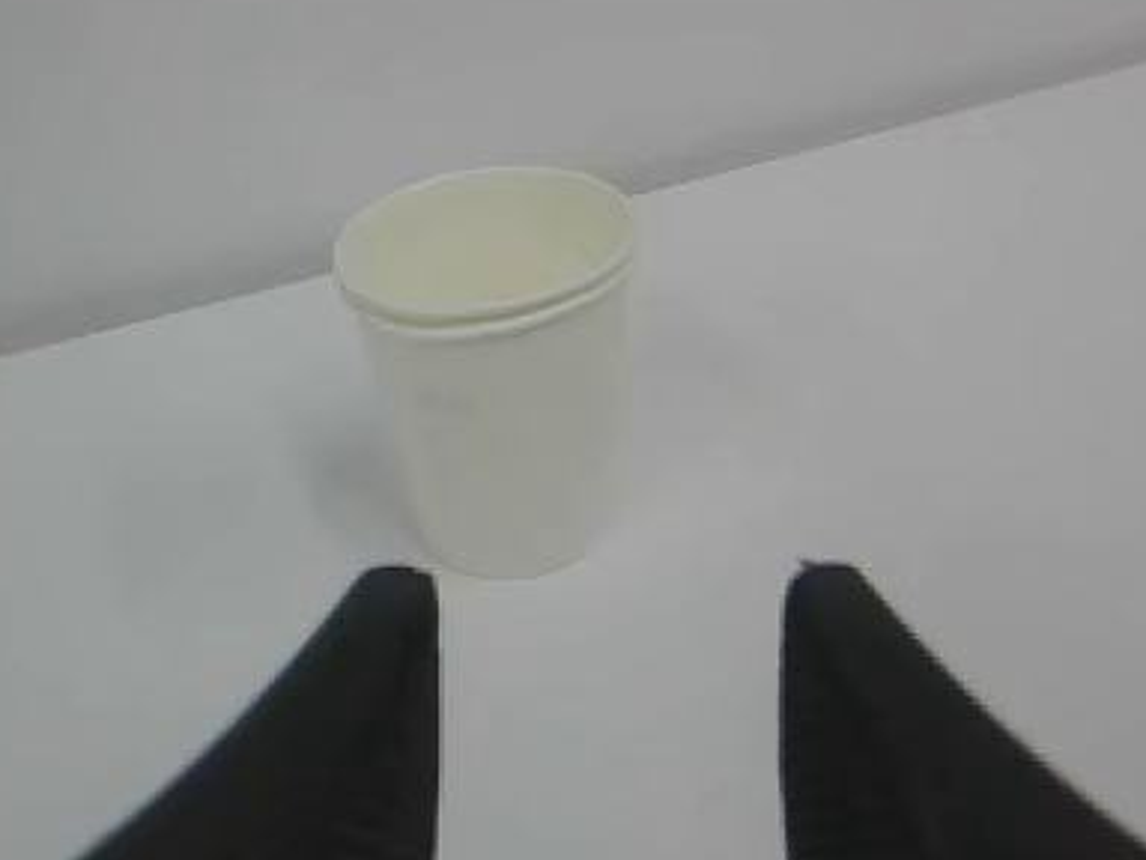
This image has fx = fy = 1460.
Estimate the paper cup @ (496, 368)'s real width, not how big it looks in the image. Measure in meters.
0.060 meters
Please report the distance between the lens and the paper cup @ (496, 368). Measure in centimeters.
33.1 centimeters
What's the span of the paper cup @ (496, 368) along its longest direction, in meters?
0.103 meters
